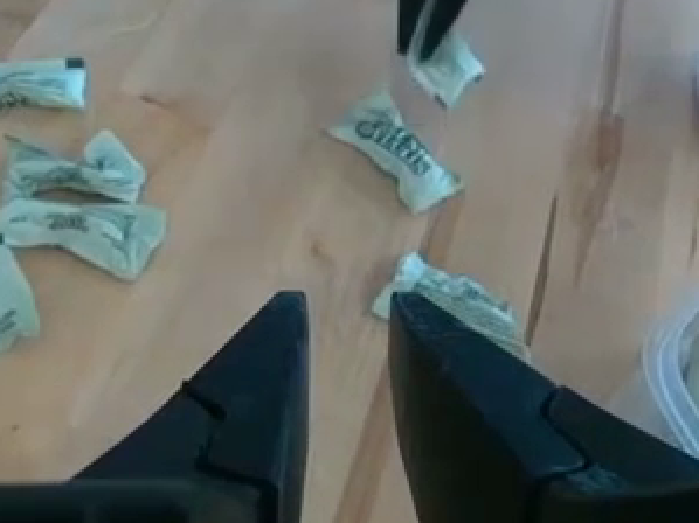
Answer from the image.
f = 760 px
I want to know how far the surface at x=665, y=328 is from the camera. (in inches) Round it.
The depth is 9 inches.
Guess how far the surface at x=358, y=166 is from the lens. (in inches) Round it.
11 inches, roughly.
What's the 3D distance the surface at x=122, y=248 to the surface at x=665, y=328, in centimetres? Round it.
About 17 centimetres, straight-line.
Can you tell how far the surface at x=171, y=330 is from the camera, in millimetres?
249 millimetres, roughly.
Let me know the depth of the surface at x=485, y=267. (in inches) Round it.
11 inches, roughly.
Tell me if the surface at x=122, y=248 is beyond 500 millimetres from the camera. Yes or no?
no
